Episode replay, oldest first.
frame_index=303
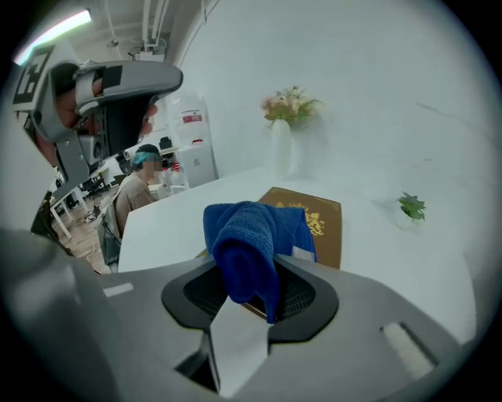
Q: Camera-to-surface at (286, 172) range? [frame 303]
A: Its depth is about 413 mm.
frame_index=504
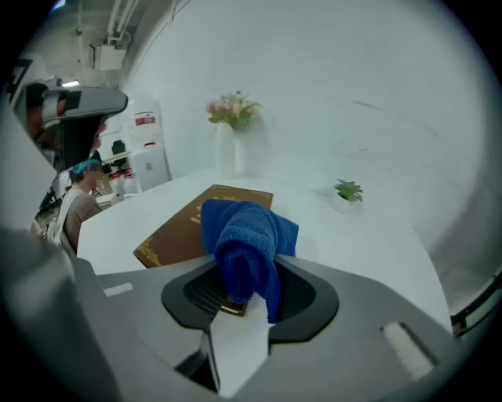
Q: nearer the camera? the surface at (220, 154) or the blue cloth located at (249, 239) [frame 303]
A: Looks like the blue cloth located at (249, 239).
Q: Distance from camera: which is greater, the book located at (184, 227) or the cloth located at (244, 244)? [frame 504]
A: That's the book.
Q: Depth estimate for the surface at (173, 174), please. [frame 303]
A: Roughly 1728 mm.
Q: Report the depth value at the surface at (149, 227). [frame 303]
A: The camera is 227 mm from the surface at (149, 227).
